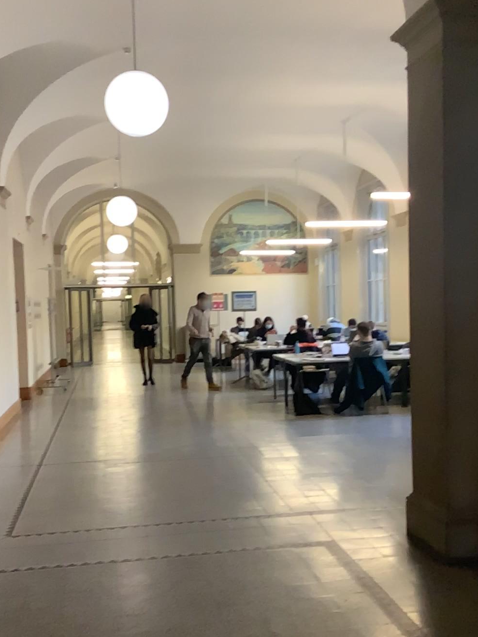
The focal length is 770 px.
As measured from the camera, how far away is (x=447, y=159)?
4.56 m

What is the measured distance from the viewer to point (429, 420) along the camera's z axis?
4848 millimetres

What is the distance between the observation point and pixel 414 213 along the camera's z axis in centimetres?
488

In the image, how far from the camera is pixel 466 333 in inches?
179

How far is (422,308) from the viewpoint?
4.84m

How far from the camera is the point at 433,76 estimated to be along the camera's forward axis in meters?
4.65

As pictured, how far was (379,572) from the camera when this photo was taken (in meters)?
4.31

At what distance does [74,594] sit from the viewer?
13.4 ft

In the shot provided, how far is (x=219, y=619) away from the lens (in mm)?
3725

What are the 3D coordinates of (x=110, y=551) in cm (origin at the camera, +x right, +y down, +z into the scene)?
(-80, 145, 478)
